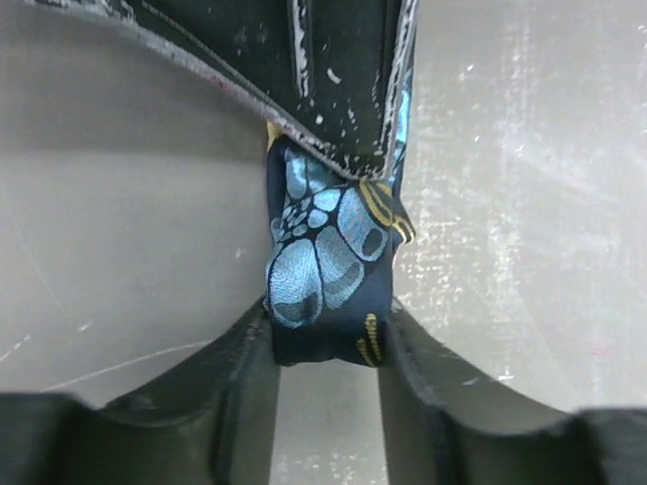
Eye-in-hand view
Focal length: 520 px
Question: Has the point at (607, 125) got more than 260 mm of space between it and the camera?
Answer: nope

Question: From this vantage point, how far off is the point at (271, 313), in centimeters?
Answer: 12.4

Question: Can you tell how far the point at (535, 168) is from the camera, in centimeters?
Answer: 16.6

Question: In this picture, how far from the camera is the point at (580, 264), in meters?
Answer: 0.169

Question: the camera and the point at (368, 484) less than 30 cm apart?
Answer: yep

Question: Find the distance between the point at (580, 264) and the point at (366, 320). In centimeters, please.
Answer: 8.9

